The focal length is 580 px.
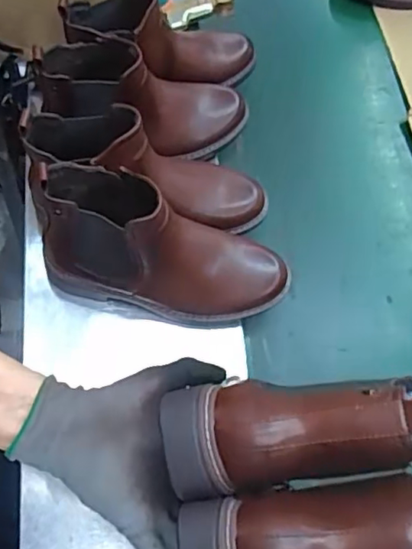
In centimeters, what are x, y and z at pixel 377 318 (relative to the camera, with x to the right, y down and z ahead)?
(20.1, 5.1, 71.7)

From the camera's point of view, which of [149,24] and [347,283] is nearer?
[149,24]

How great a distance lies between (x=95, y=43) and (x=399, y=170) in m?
0.423

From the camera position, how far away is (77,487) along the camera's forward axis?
36.9 cm

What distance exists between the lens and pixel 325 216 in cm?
79.5

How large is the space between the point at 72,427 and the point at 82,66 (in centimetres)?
37.5

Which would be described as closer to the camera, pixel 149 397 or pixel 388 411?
pixel 388 411

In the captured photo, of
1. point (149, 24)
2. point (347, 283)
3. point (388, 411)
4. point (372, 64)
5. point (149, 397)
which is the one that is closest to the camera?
point (388, 411)

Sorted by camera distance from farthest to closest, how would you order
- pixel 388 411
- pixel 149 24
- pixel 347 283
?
pixel 347 283 > pixel 149 24 > pixel 388 411

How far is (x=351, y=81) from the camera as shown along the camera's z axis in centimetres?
85.5

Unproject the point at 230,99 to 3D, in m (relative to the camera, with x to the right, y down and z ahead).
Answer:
(0.028, -0.212, 0.696)

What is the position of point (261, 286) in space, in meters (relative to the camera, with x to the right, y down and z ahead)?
(0.055, 0.011, 0.603)

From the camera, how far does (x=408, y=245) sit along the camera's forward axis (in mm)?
739

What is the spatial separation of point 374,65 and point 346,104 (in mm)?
68

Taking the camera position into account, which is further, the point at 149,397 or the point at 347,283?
the point at 347,283

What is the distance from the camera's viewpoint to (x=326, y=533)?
0.341 meters

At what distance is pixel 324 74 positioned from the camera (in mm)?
895

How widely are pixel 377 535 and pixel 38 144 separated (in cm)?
40.0

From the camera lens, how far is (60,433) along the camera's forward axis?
0.368 m

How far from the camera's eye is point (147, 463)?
399 mm

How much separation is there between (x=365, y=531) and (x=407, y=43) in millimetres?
729

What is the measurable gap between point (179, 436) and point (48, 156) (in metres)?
0.276

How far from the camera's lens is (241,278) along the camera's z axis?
0.598 metres
